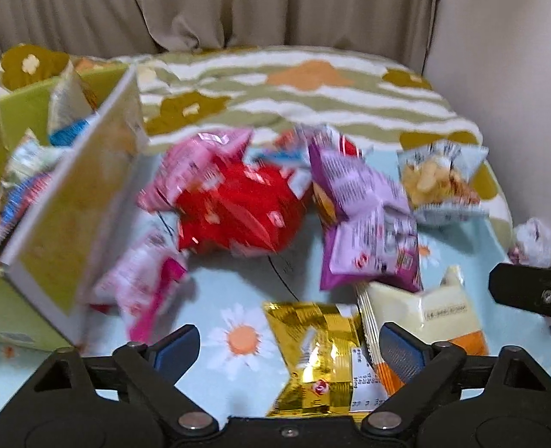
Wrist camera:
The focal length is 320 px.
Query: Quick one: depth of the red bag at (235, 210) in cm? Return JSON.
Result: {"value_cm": 23.2}
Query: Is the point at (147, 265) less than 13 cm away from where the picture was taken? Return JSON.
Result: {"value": false}
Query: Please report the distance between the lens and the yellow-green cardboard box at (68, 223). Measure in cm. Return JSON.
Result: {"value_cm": 20.6}
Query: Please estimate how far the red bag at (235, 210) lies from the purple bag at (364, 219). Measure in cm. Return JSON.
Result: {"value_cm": 9.4}
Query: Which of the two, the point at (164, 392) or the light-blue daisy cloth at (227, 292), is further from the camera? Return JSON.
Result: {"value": "light-blue daisy cloth at (227, 292)"}
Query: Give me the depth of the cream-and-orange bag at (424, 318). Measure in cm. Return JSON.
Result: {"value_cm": 19.2}
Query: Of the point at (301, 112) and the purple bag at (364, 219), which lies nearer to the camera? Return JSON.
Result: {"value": "purple bag at (364, 219)"}
